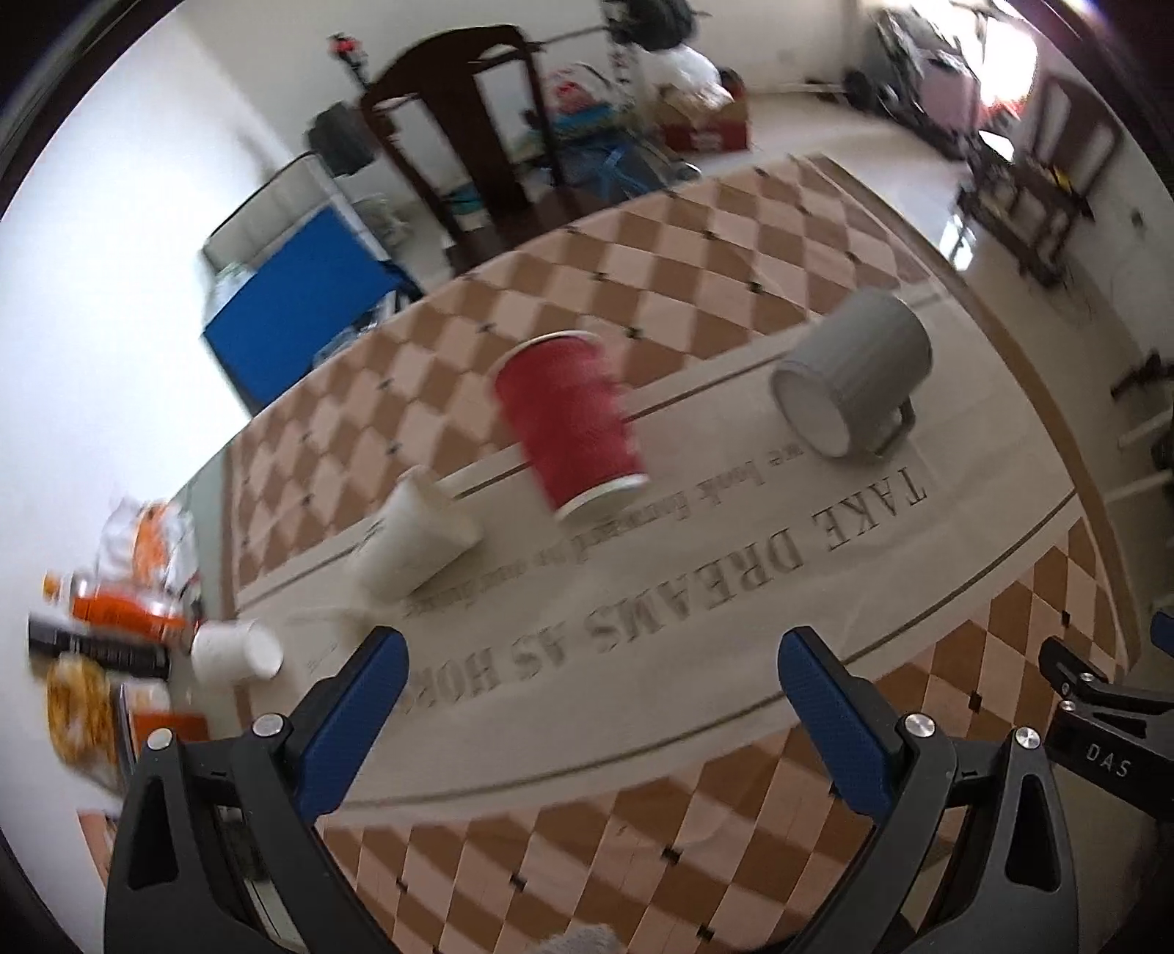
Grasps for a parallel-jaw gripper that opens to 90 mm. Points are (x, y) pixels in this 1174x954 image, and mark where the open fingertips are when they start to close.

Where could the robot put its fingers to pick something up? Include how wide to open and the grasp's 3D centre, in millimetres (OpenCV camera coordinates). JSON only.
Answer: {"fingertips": [[519, 466], [630, 406]], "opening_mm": 87, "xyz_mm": [-10, -43, 305]}

